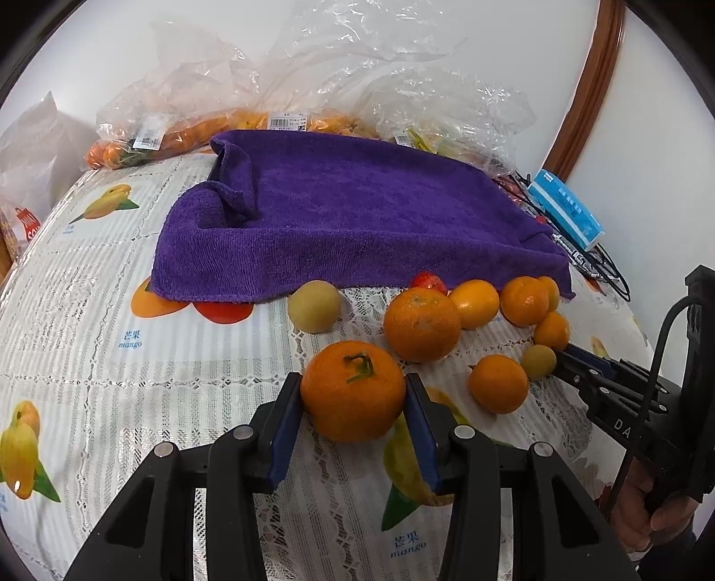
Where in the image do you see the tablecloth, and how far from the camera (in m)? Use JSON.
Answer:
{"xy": [134, 379], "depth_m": 0.103}

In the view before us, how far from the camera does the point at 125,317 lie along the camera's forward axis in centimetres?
12.0

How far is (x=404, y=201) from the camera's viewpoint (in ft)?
0.858

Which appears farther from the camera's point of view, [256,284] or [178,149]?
[178,149]

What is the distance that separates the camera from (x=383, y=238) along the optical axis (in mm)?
154

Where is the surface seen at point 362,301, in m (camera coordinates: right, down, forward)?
(0.006, -0.005, 0.170)

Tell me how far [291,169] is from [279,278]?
17.2 centimetres

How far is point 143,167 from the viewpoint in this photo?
0.222 metres

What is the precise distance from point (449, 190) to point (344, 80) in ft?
0.654

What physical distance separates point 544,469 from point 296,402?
0.089 metres

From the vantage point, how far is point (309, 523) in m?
0.083

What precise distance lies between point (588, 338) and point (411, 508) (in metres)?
0.261

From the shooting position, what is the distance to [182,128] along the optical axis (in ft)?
0.717

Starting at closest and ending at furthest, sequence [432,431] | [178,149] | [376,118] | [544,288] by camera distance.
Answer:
[432,431]
[544,288]
[178,149]
[376,118]

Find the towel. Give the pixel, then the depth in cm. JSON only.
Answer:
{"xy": [357, 214], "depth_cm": 22.4}

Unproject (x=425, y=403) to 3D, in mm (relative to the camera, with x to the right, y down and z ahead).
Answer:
(25, 33, 90)

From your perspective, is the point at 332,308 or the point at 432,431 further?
the point at 332,308

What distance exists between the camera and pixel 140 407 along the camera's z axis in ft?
0.313

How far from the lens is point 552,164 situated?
50.2 centimetres

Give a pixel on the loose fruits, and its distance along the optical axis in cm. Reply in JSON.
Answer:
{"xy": [473, 304], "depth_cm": 15.9}
